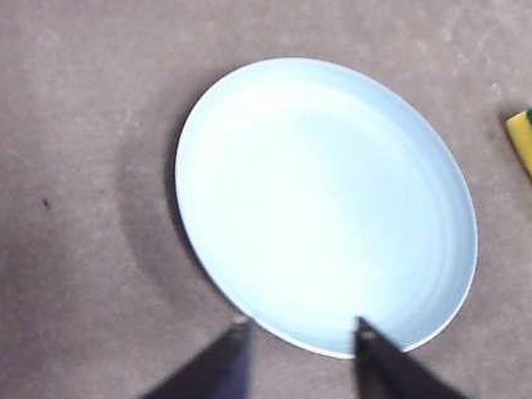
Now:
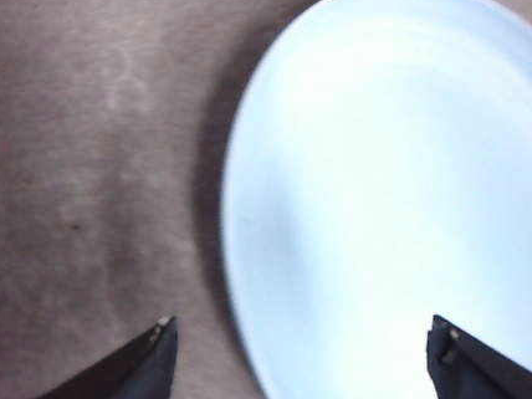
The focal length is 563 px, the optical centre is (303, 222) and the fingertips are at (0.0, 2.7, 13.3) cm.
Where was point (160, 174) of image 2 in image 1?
[147, 167]
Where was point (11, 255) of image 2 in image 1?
[70, 203]
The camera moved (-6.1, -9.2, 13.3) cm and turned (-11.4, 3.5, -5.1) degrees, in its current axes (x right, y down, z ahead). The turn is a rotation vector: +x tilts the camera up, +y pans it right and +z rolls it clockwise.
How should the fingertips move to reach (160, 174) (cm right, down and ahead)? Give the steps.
Same point in image 1: (147, 167)
Lens distortion: small
Corrected for the turn = (147, 167) rotated by (11.4, -3.5, 5.1) degrees = (113, 31)
Parallax in y = 31 - 174 = -143 px
Pixels from centre = 31 - 222 = -191 px
Depth = (focal length * move down - pixels from centre * move ahead) / parallax = (563 * (-9.2) - (-191) * 13.3) / (-143) = (-5179.6 - (-2540.3)) / (-143) = -2639.3 / (-143) = 18.5 cm
Right of the camera = (x - centre x) * depth / focal length = (160 - 303) * 18.5 / 563 = -4.7 cm
Down from the camera = (y - centre y) * depth / focal length = (174 - 222) * 18.5 / 563 = -1.6 cm
Offset = (right, down, depth) - fingertips = (-4.7, -1.6, 18.5) - (0.0, 2.7, 13.3) = (-4.7, -4.3, 5.2) cm
If I closed now, would that point be between the fingertips? no
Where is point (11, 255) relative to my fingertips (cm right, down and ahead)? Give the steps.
Same point in image 1: (70, 203)
Lens distortion: small
Corrected for the turn = (70, 203) rotated by (11.4, -3.5, 5.1) degrees = (28, 63)
Parallax in y = 63 - 255 = -192 px
Pixels from centre = 63 - 222 = -159 px
Depth = (focal length * move down - pixels from centre * move ahead) / parallax = (563 * (-9.2) - (-159) * 13.3) / (-192) = (-5179.6 - (-2114.7)) / (-192) = -3064.9 / (-192) = 16.0 cm
Right of the camera = (x - centre x) * depth / focal length = (11 - 303) * 16.0 / 563 = -8.3 cm
Down from the camera = (y - centre y) * depth / focal length = (255 - 222) * 16.0 / 563 = 0.9 cm
Offset = (right, down, depth) - fingertips = (-8.3, 0.9, 16.0) - (0.0, 2.7, 13.3) = (-8.3, -1.8, 2.7) cm
If I closed now, would that point be between the fingertips? no
